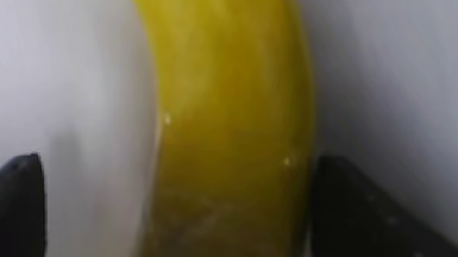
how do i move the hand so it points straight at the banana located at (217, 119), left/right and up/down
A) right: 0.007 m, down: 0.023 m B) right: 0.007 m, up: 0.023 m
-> B)
